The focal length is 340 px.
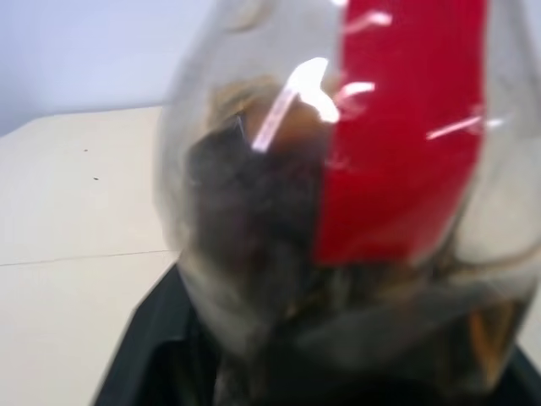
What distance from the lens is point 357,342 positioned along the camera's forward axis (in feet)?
0.19

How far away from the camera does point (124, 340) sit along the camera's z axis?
0.07m

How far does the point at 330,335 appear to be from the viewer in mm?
60

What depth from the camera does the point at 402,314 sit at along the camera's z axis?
0.06 metres
